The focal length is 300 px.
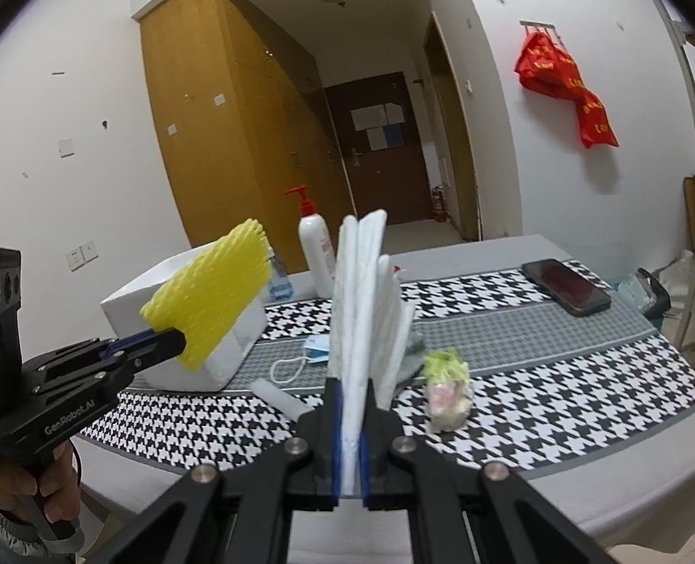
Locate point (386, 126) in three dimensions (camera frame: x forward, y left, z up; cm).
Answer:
(350.4, -50.0, 202.3)

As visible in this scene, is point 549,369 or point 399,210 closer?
point 549,369

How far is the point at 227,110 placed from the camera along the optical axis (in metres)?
1.331

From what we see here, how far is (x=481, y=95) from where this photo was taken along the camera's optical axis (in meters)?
1.310

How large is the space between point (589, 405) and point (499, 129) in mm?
1480

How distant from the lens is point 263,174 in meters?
1.568

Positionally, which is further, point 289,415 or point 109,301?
point 109,301

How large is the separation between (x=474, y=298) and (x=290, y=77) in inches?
104.40

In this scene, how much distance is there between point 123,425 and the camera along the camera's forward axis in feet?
1.029

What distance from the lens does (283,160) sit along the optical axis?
6.084 ft

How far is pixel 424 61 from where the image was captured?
2411mm

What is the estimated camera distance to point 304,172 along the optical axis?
226.1 centimetres

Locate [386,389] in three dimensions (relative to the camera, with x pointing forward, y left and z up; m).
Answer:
(0.119, -0.016, -0.045)

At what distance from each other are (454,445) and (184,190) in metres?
1.854

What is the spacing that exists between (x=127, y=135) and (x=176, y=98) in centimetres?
36.2

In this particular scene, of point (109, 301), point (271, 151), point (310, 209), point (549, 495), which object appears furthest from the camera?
point (271, 151)

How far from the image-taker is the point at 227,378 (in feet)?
1.181

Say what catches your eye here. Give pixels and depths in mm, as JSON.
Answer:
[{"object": "houndstooth cloth", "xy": [568, 382], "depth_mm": 222}, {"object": "small white foam strip", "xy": [281, 397], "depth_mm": 303}, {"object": "face mask", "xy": [316, 353], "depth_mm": 366}, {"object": "black phone", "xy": [566, 287], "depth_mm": 348}, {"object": "folded white paper towel", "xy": [365, 309], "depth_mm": 107}]
